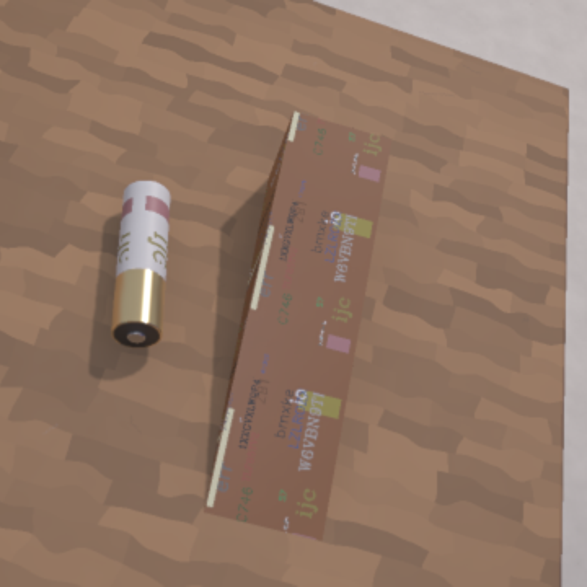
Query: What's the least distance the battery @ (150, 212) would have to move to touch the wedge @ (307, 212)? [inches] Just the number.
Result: 1.1
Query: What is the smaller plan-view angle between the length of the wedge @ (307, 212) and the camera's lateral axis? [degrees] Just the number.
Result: 83
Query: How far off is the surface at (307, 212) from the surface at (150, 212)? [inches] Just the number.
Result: 2.3
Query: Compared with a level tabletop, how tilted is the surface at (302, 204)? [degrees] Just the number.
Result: 15
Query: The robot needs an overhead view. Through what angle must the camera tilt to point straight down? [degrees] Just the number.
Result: 38
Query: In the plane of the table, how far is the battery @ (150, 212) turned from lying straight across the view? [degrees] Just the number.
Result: 88
